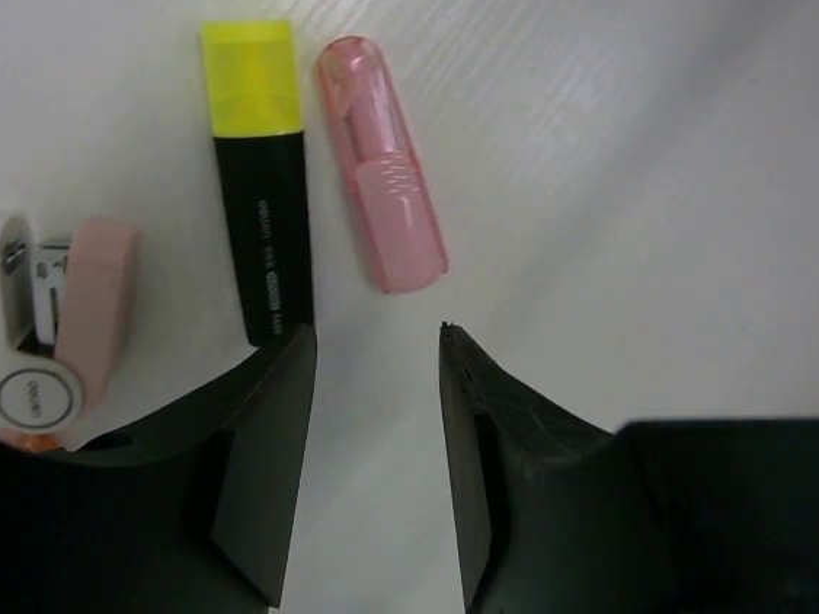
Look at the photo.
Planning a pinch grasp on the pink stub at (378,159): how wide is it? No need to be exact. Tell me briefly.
Roughly 24 mm.

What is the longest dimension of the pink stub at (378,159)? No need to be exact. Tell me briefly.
Probably 84 mm.

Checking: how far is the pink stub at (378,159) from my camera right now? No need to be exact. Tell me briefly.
The depth is 182 mm.

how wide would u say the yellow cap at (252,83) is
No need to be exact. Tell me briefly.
My estimate is 26 mm.

